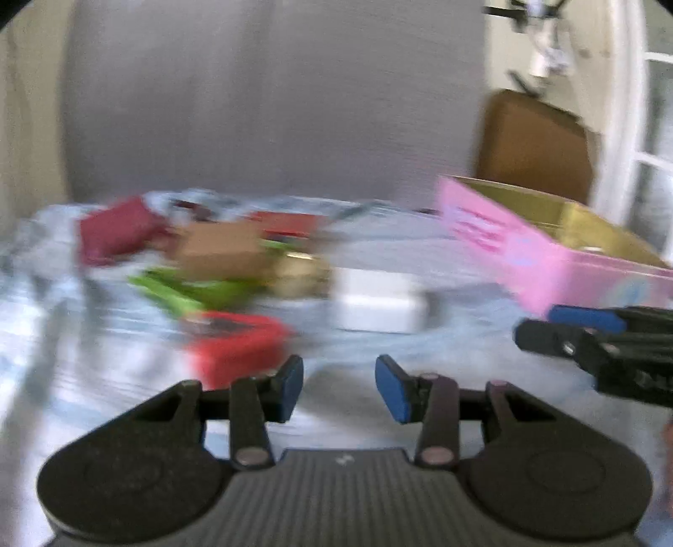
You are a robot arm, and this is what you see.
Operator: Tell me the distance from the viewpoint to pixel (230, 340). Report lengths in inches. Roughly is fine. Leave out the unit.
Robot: 6
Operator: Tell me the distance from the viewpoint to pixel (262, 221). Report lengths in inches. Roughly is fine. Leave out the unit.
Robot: 13
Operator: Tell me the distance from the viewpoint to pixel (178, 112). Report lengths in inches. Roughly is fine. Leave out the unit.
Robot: 15
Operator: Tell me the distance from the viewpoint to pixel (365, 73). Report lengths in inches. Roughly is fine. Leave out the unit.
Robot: 16
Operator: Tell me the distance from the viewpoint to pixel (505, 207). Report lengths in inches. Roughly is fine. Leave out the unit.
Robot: 19
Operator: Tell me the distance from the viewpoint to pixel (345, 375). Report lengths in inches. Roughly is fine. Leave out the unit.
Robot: 7
